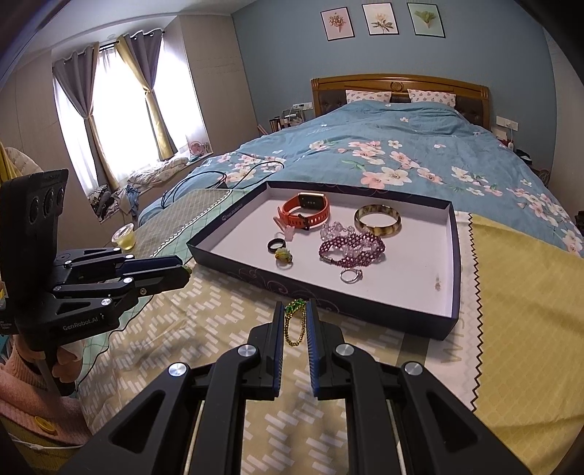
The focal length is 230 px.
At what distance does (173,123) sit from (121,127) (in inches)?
25.42

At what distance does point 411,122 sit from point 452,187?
44.49 inches

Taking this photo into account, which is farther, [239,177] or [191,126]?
[191,126]

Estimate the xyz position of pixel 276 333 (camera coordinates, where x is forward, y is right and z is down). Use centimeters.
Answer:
(9.3, -0.7, 3.5)

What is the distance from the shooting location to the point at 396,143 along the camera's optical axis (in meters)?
0.76

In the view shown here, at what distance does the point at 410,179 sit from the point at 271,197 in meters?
0.38

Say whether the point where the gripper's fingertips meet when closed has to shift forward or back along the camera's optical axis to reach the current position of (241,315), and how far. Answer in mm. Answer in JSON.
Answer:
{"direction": "forward", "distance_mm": 76}

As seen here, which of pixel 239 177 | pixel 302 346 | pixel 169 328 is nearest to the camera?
pixel 302 346

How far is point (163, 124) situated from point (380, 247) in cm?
266.9

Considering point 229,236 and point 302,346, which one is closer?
point 302,346

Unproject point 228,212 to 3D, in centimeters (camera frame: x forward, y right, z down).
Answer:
(31.7, -9.5, -6.0)

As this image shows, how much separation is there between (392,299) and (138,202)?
7.297 ft

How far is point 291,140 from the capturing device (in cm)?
113.9

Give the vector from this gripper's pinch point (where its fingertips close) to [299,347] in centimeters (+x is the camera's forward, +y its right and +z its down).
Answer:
(4.0, 0.4, 3.9)

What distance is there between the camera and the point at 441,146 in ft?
2.62

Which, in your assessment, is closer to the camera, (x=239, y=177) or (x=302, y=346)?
(x=302, y=346)

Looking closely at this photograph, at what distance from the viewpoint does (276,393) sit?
2.65 inches

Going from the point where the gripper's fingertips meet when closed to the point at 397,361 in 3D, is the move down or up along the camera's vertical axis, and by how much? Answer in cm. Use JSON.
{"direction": "down", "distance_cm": 4.5}

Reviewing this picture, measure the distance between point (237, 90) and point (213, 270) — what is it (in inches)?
113.81

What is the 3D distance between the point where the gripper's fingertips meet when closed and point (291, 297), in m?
0.08

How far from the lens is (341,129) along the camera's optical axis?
0.95m

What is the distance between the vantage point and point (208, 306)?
22.0cm

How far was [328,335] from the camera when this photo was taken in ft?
0.31

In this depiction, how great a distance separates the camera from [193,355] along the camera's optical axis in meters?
0.17

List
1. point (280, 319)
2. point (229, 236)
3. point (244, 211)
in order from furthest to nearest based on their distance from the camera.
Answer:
point (244, 211), point (229, 236), point (280, 319)

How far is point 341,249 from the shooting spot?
248 millimetres

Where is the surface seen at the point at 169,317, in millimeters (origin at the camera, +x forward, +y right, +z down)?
(213, -135, 71)
